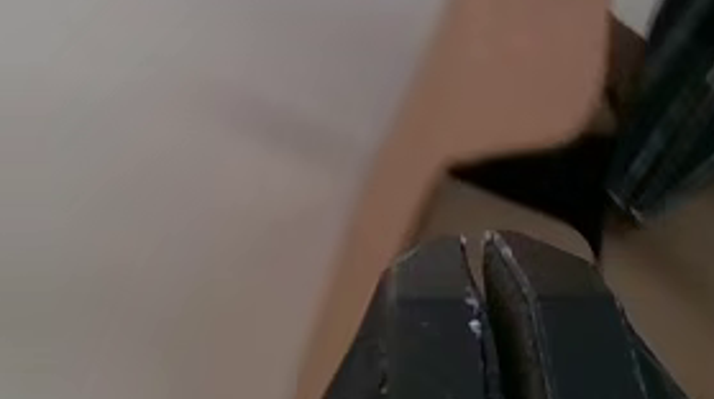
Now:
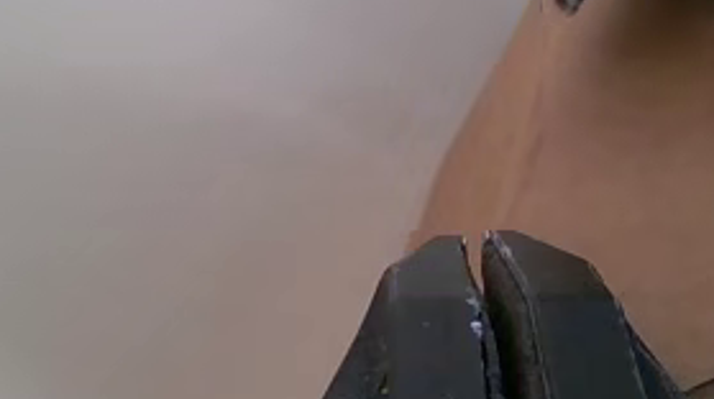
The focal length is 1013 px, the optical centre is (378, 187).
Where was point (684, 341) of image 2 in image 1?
hidden
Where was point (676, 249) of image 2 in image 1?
hidden
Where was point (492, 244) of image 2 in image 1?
on the gripper
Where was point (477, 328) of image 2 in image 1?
on the gripper
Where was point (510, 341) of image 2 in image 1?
on the gripper
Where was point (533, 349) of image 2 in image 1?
on the gripper
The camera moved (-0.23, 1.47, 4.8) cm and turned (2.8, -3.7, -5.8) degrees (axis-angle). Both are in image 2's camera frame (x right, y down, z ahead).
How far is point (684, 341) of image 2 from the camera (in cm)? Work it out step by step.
In image 1: hidden, so can't triangulate
Depth ~ 10.1 cm
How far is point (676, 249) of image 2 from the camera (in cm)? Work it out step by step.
In image 1: hidden, so can't triangulate
Depth ~ 10.7 cm
